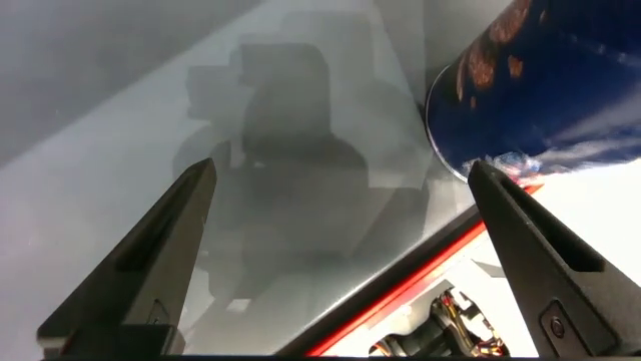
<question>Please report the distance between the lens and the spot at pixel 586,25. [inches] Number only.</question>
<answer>2.7</answer>
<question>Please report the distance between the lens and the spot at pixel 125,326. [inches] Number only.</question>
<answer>2.6</answer>
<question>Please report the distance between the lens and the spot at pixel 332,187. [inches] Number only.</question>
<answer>6.0</answer>
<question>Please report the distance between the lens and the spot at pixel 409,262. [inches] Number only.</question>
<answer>6.0</answer>
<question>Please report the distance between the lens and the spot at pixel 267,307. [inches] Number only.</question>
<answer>5.8</answer>
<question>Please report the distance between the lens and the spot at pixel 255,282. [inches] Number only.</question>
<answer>5.8</answer>
